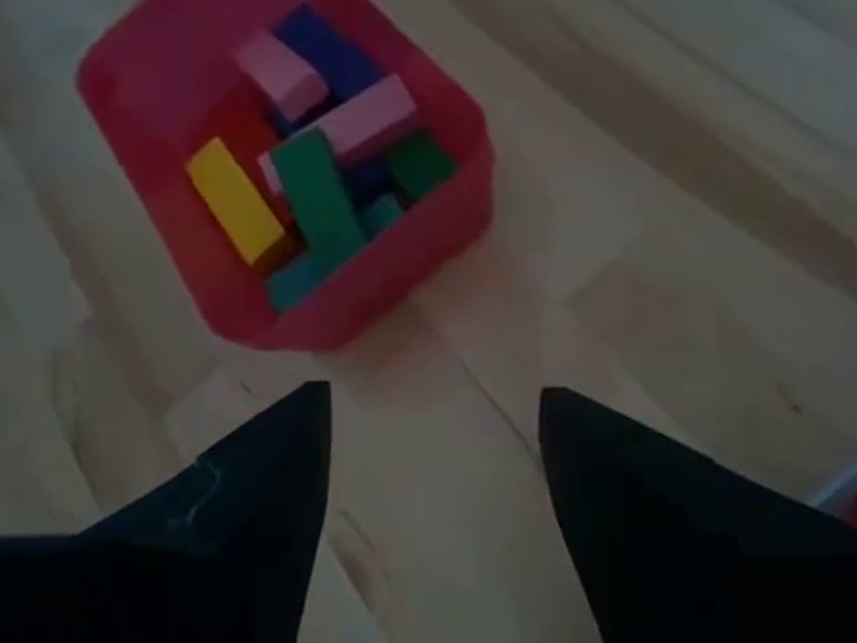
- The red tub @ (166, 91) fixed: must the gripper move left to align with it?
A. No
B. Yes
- B.
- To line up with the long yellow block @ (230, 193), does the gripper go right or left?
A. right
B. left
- B.
